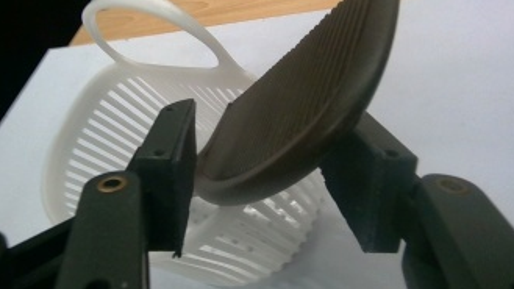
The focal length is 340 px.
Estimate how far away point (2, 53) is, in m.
1.088
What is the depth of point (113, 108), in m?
0.222
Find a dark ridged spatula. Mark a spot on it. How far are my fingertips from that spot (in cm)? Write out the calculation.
Where the fingertips would meet: at (255, 130), depth ≈ 11.2 cm
Dark ridged spatula: at (303, 94), depth ≈ 6.5 cm
Ahead = object depth − fingertip depth = 6.5 − 11.2 = -4.7 cm
Right of the fingertips ≈ 0.6 cm
Down from the fingertips ≈ -1.0 cm
Total distance = √(ahead² + right² + down²) = √((-4.7)² + 0.6² + (-1.0)²) = 4.8 cm
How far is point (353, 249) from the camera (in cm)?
17.3
